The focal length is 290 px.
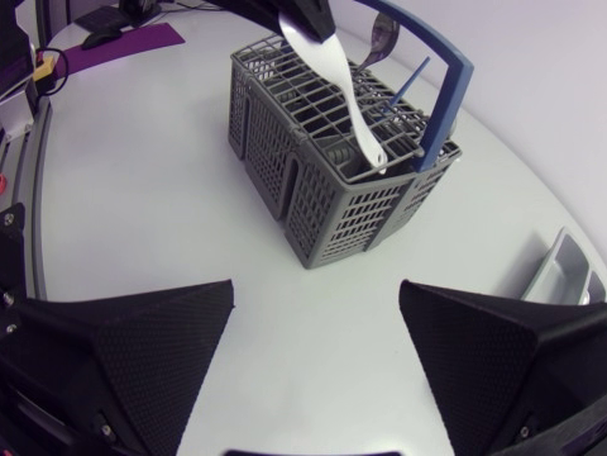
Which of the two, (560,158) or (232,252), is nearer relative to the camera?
(232,252)

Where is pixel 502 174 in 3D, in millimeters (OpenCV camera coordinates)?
(397, -104, 469)

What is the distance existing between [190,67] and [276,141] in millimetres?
389

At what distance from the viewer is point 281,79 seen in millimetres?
256

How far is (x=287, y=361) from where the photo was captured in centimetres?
21.7

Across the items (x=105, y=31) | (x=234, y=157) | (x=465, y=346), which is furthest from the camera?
(x=105, y=31)

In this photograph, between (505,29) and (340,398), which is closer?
(340,398)

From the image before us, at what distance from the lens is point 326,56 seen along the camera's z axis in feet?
0.29

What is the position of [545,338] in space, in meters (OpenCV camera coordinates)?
(0.043, 0.021, 0.035)

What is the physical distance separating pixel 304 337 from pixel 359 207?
0.12 meters

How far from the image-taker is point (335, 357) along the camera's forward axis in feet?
0.74

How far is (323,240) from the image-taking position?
0.22 meters

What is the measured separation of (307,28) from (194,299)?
0.09m

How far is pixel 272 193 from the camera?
0.28 meters

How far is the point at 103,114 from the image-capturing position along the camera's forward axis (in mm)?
350

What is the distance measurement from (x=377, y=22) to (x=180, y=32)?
650mm

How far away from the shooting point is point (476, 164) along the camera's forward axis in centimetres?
46.2

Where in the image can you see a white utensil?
[350,101]
